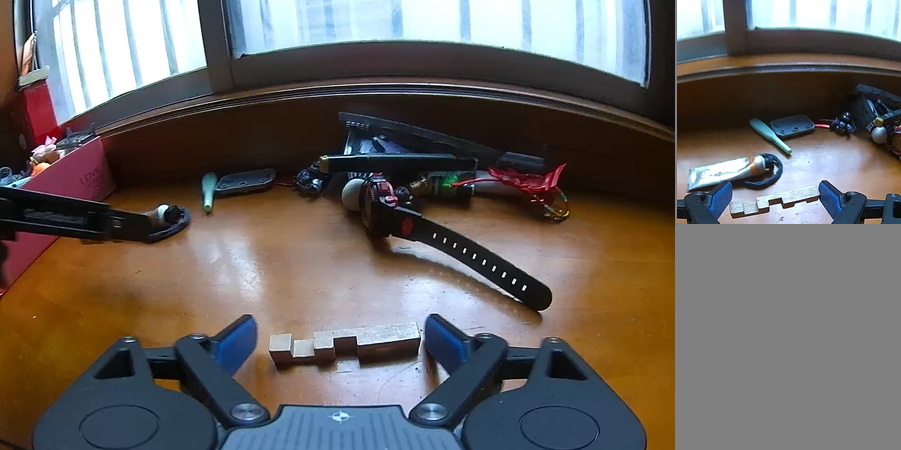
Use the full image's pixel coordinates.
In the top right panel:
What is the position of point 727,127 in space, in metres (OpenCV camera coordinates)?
(-0.104, 0.026, 0.307)

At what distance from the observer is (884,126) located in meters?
0.25

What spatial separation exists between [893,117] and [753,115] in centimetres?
23.5

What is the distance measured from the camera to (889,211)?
2.81 inches

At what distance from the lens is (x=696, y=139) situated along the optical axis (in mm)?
278

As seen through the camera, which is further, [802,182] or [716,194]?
[802,182]

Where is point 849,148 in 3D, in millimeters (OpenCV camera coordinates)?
(93, 54, 271)

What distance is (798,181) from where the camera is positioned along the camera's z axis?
0.711ft

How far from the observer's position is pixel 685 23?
428 mm

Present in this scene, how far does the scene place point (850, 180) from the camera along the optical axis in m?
0.22

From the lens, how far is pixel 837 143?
0.28 metres

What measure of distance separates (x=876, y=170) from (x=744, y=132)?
0.21 m

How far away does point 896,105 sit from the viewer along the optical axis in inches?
12.63

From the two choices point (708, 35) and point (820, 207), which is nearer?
point (820, 207)

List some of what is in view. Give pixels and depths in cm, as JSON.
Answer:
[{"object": "orange-brown table", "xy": [835, 165], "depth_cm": 24.1}, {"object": "silver tube", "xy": [727, 172], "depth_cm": 21.1}, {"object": "grey plate", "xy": [792, 126], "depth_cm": 30.4}, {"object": "green handle", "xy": [769, 135], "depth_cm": 27.8}]

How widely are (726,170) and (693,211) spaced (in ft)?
0.51

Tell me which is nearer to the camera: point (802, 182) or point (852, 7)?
point (802, 182)

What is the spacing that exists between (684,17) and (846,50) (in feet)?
1.43
